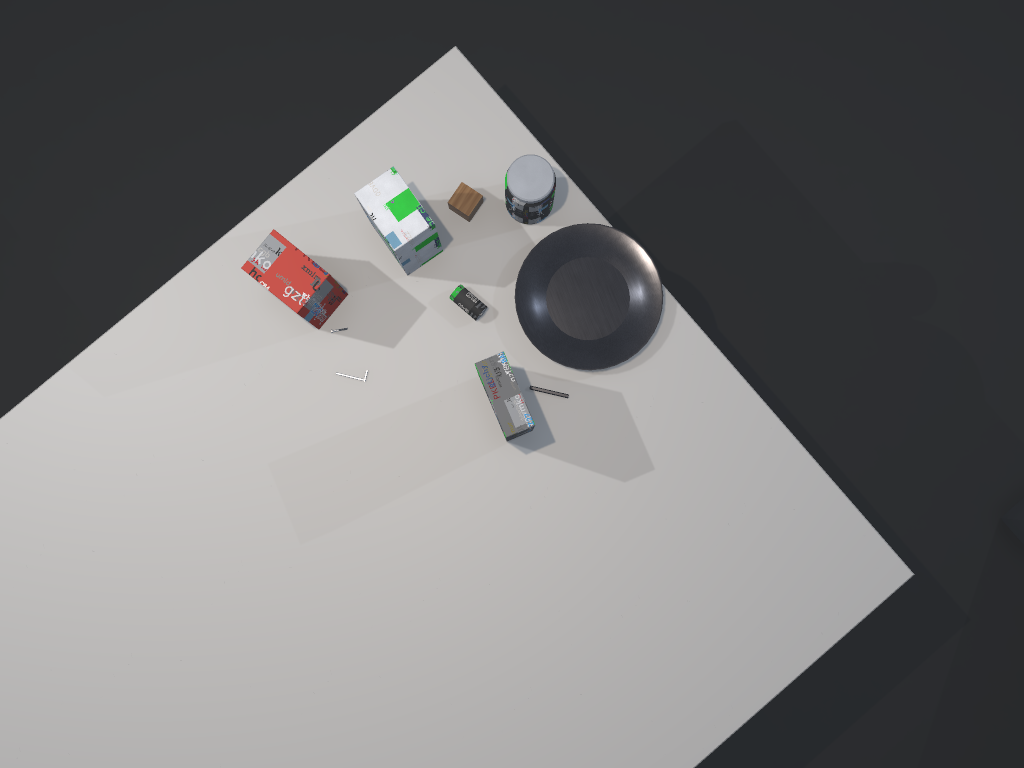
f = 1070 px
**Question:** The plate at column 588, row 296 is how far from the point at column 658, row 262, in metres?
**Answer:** 0.8

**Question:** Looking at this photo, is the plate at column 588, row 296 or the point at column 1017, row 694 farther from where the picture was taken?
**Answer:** point at column 1017, row 694

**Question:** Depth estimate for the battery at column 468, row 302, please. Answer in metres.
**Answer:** 1.5

